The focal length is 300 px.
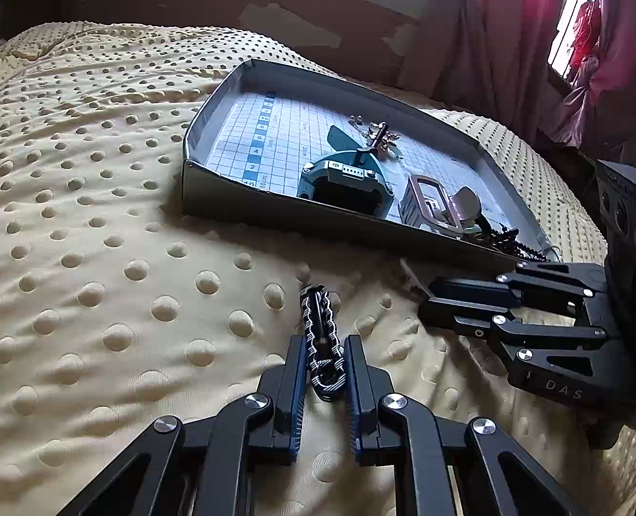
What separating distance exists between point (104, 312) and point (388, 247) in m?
0.152

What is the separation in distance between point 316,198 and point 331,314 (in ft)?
0.223

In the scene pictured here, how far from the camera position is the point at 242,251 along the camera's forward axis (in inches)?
5.29

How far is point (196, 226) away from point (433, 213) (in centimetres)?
15.4

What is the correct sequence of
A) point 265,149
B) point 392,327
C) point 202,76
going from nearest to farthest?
point 392,327 < point 265,149 < point 202,76

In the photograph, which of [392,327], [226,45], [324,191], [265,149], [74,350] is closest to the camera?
[74,350]

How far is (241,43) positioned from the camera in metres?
0.383

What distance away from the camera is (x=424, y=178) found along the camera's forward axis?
21.6 centimetres

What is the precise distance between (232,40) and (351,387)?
53.1 cm

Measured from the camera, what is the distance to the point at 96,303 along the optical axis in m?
0.085

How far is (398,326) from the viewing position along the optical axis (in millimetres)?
138

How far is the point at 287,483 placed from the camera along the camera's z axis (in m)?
0.071

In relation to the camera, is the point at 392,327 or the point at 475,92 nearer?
the point at 392,327

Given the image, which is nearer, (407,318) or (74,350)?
(74,350)

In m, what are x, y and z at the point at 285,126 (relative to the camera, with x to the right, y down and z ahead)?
(-0.030, -0.121, 0.251)

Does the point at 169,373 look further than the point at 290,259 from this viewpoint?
No

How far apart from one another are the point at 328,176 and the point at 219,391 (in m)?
0.117

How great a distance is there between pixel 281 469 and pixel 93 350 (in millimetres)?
73

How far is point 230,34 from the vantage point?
41.1 cm

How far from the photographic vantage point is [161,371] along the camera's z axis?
0.081 m

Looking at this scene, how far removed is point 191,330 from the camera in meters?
0.096

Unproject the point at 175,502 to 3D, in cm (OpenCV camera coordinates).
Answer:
(-3.4, 5.7, 4.5)

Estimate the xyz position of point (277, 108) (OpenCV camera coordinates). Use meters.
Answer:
(-0.042, -0.154, 0.274)
